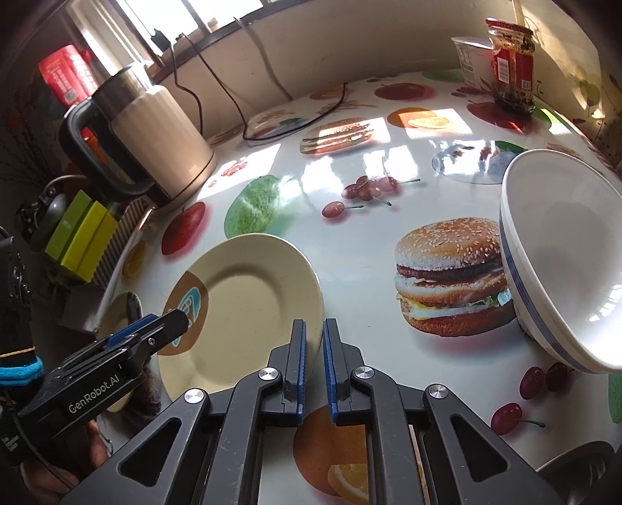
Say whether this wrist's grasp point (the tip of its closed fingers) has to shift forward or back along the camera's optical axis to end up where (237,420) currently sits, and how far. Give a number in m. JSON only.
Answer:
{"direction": "back", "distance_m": 0.075}

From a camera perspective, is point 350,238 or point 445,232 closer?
point 445,232

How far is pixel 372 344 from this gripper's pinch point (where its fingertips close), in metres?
0.036

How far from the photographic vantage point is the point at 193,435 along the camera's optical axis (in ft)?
0.157

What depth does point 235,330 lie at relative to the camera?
0.509 feet

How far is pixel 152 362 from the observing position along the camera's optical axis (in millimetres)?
184

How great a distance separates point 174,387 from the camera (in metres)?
0.139

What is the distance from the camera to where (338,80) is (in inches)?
14.98

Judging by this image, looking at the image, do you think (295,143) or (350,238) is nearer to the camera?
(350,238)

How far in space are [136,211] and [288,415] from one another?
500 millimetres

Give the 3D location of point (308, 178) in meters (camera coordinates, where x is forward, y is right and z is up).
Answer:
(0.229, -0.002, 0.086)

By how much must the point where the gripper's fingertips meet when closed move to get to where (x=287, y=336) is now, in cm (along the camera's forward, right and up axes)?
(0.6, -1.4, -0.6)

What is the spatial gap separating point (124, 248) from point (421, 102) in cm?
56.1

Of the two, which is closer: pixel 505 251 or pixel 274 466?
pixel 505 251

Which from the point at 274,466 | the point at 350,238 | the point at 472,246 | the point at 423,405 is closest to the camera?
the point at 423,405

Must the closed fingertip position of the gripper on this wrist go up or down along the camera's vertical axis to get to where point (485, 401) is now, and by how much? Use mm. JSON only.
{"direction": "down", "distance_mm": 38}

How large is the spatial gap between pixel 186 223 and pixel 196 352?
18.3 centimetres

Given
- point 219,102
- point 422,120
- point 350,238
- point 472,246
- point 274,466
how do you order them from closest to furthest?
point 274,466, point 472,246, point 350,238, point 422,120, point 219,102

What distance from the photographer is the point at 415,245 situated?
15.1 centimetres

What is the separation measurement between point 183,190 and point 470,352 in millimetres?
378

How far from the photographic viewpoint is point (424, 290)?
133 mm

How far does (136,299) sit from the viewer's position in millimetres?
211

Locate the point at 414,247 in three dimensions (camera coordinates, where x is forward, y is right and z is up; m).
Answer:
(0.151, 0.070, 0.011)

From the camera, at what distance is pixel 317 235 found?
186 mm

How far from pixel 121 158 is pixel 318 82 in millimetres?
396

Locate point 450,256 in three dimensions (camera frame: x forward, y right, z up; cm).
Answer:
(13.7, 9.1, 0.5)

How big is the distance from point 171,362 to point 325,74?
0.532 meters
